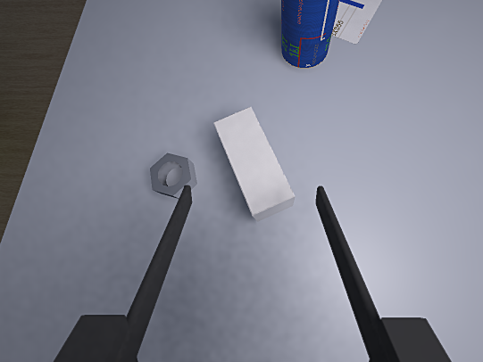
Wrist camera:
**How far forward along the approach axis does the point at (242, 108) sit relative to the gripper's fingertips?
(1) 8 cm
(2) 15 cm**
2

**How far is the box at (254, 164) from the end effector fingertips?
(1) 8 cm
(2) 17 cm
(3) 5 cm
(4) 11 cm**
3

**The card: does the gripper go up or down in its camera picture to point straight at it?
(1) up
(2) down**
1

